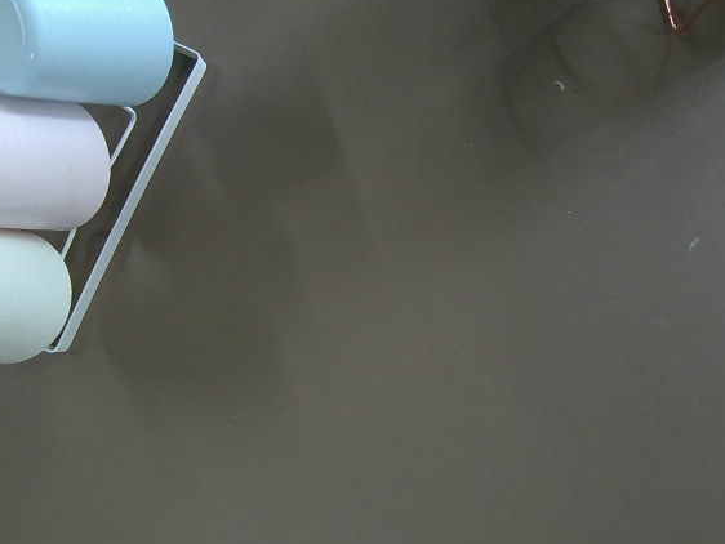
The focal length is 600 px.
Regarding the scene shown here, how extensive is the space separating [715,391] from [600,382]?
0.236ft

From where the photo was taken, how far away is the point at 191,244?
414 millimetres

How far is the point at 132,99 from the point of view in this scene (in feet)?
1.065

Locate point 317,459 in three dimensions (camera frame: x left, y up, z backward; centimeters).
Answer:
(2.9, -12.4, -39.3)

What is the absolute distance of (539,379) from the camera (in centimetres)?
39.2

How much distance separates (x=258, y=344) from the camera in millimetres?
404

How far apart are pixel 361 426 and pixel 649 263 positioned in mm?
216

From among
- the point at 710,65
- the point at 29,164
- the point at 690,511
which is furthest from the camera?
the point at 710,65

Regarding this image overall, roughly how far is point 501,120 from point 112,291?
29.2 centimetres

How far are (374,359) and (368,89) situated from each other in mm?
186

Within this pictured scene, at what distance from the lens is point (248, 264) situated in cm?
41.0

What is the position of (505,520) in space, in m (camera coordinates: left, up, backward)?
(-0.091, -0.159, -0.383)

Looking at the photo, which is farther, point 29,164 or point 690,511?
point 690,511

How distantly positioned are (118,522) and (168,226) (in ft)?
0.668

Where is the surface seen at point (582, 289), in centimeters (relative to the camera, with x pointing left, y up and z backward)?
(-14.4, -1.2, -39.6)

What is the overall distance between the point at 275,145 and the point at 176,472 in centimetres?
23.3

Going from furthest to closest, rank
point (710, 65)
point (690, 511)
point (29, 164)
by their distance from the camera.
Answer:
point (710, 65), point (690, 511), point (29, 164)

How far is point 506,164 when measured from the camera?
0.408m

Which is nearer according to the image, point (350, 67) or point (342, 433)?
point (342, 433)

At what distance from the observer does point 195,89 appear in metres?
0.425

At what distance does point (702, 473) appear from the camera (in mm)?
380

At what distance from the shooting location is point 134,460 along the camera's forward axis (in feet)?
1.312
